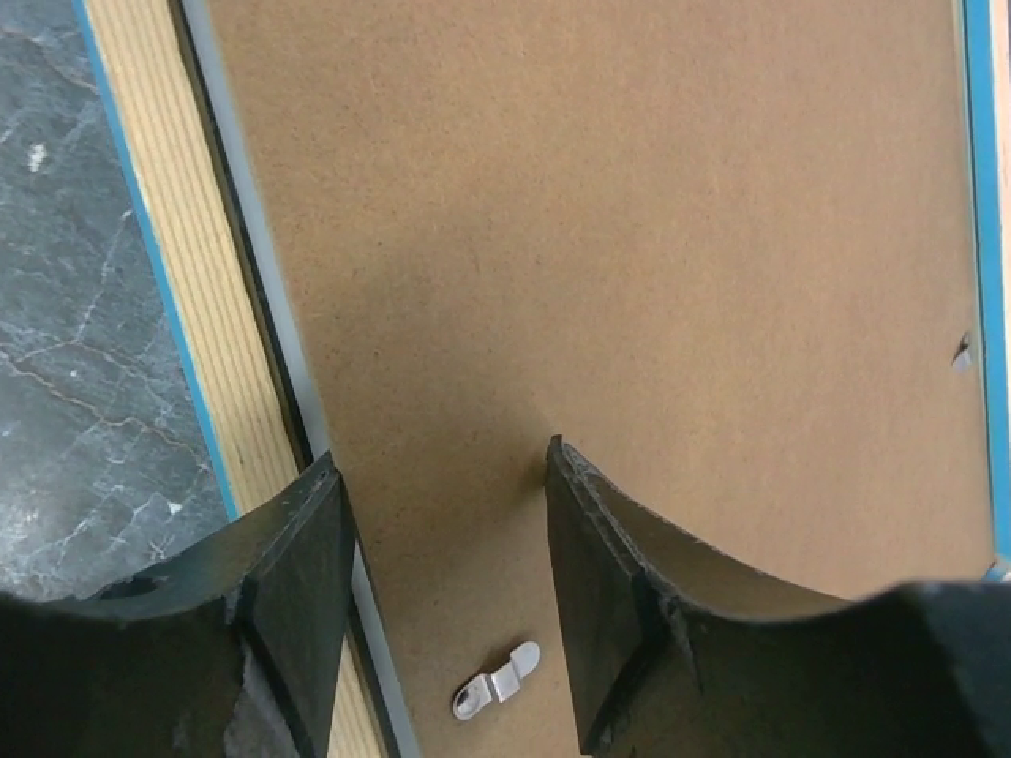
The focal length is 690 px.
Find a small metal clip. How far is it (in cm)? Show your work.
Pixel: (488, 687)
Endpoints: (455, 713), (539, 654)
Apparent span = sqrt((539 - 455)**2 + (713 - 654)**2) = 103 px
Actual span ~ 2.7 cm
Depth = focal length * actual span / apparent span = 690 * 2.7 / 103 = 18.1 cm
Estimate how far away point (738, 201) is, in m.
0.215
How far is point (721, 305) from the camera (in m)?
0.214
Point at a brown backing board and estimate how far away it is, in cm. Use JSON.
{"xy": [618, 204], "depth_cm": 18.9}
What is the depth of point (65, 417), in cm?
14.4
